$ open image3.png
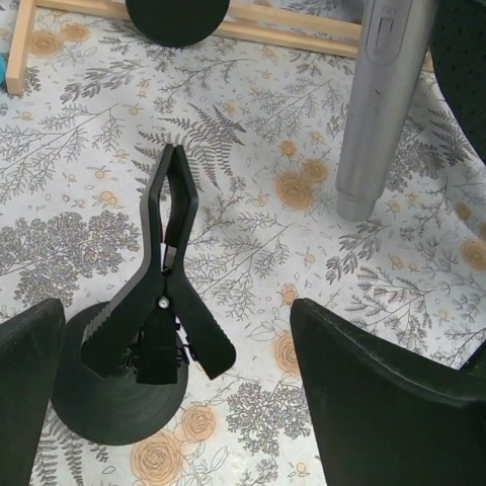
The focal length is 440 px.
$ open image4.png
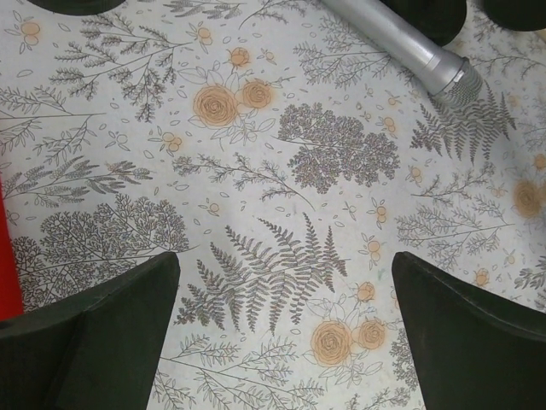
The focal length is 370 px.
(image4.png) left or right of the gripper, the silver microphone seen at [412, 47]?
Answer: The answer is right.
